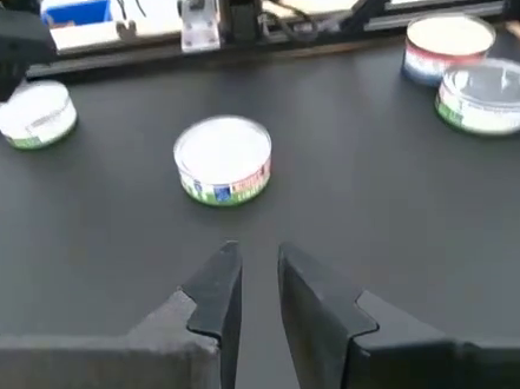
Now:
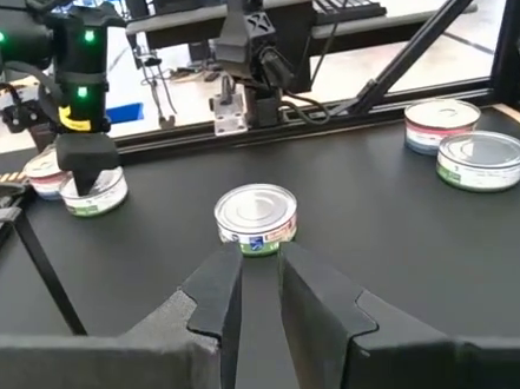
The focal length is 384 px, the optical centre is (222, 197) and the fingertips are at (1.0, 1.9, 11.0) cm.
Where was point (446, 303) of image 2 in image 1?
[433, 274]
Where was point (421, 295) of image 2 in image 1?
[406, 263]
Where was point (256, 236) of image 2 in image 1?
[222, 186]
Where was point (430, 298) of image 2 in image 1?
[416, 267]
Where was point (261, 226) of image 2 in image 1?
[228, 174]
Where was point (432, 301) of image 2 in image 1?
[417, 270]
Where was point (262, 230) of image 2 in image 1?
[229, 179]
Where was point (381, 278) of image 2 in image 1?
[362, 243]
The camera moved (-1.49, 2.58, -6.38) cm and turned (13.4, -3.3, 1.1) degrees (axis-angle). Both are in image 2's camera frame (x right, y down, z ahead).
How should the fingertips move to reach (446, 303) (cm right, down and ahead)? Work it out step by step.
In image 1: (433, 274)
Lens distortion: small
With the camera's turn undone = (433, 274) rotated by (-13.4, 3.3, -1.1) degrees = (484, 374)
Parallax in y = 374 - 303 = 71 px
Pixels from centre = 374 - 197 = 177 px
Depth = (focal length * move down - pixels from centre * move ahead) / parallax = (384 * 2.58 - 177 * (-6.38)) / 71 = (990.72 - (-1129.26)) / 71 = 2119.98 / 71 = 29.9 cm
Right of the camera: about 17.7 cm
Down from the camera: about 8.4 cm
From the fingertips = (right, down, depth) - fingertips = (17.7, 8.4, 29.9) - (1.0, 1.9, 11.0) = (16.7, 6.5, 18.9) cm
Would the fingertips close on that exact spot? no
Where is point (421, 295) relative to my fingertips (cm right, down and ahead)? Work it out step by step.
In image 1: (406, 263)
Lens distortion: small
With the camera's turn undone = (406, 263) rotated by (-13.4, 3.3, -1.1) degrees = (451, 361)
Parallax in y = 361 - 295 = 66 px
Pixels from centre = 361 - 197 = 164 px
Depth = (focal length * move down - pixels from centre * move ahead) / parallax = (384 * 2.58 - 164 * (-6.38)) / 66 = (990.72 - (-1046.32)) / 66 = 2037.04 / 66 = 30.9 cm
Right of the camera: about 16.2 cm
Down from the camera: about 8.0 cm
From the fingertips = (right, down, depth) - fingertips = (16.2, 8.0, 30.9) - (1.0, 1.9, 11.0) = (15.2, 6.1, 19.9) cm
Would the fingertips close on that exact spot? no
